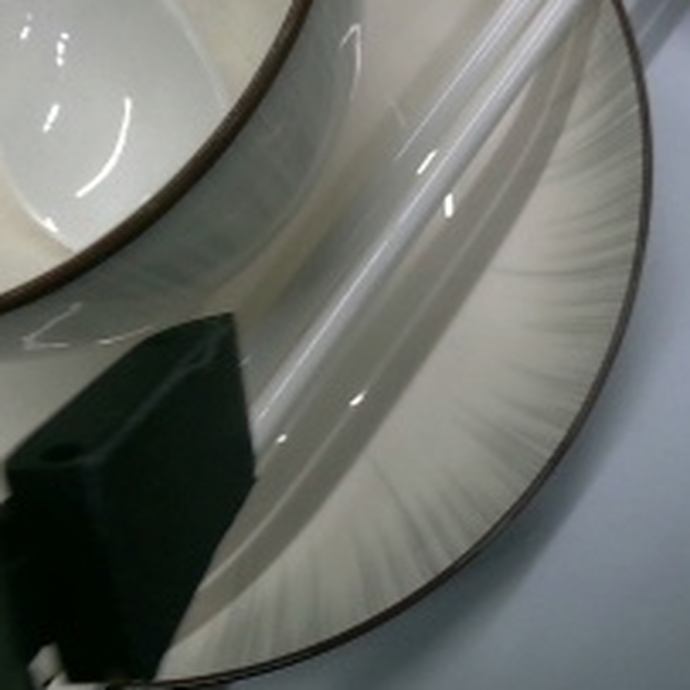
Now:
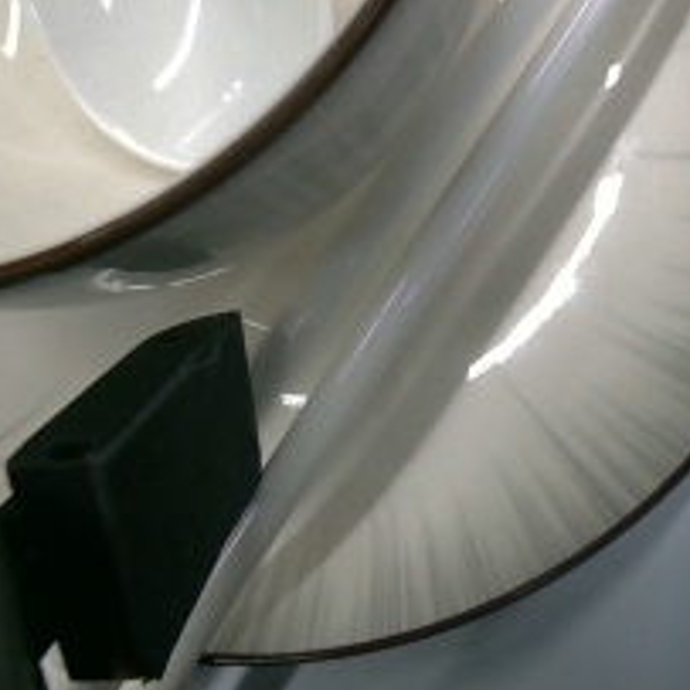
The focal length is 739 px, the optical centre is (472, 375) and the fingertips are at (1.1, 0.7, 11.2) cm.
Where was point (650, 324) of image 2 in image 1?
[489, 412]
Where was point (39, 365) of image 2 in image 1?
out of view
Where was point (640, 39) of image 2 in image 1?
[514, 173]
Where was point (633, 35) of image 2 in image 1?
[508, 170]
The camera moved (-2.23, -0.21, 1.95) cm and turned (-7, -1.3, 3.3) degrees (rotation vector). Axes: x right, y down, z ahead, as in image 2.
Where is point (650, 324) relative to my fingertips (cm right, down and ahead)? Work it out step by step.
In image 1: (489, 412)
Lens distortion: small
With the camera's turn undone = (489, 412) rotated by (7, 1.3, -3.3) degrees = (505, 320)
Disparity in x = 505 - 650 = -145 px
Pixels from centre = 505 - 472 = 33 px
Depth = (focal length * move right - pixels from centre * move ahead) / disparity = (739 * (-2.23) - 33 * 1.95) / (-145) = (-1647.97 - 64.35) / (-145) = -1712.32 / (-145) = 11.8 cm
Right of the camera = (x - centre x) * depth / focal length = (650 - 472) * 11.8 / 739 = 2.8 cm
Down from the camera = (y - centre y) * depth / focal length = (324 - 375) * 11.8 / 739 = -0.8 cm
Offset = (right, down, depth) - fingertips = (2.8, -0.8, 11.8) - (1.1, 0.7, 11.2) = (1.7, -1.5, 0.6) cm
Between the fingers? maybe
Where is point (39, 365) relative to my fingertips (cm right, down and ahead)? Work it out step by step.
In image 1: out of view, so can't triangulate
Estimated depth ~ 13.1 cm
Right of the camera = (x - centre x) * depth / focal length = (39 - 472) * 13.1 / 739 = -7.7 cm
Down from the camera = (y - centre y) * depth / focal length = (365 - 375) * 13.1 / 739 = -0.2 cm
Offset = (right, down, depth) - fingertips = (-7.7, -0.2, 13.1) - (1.1, 0.7, 11.2) = (-8.8, -0.9, 1.9) cm
Between the fingers? no
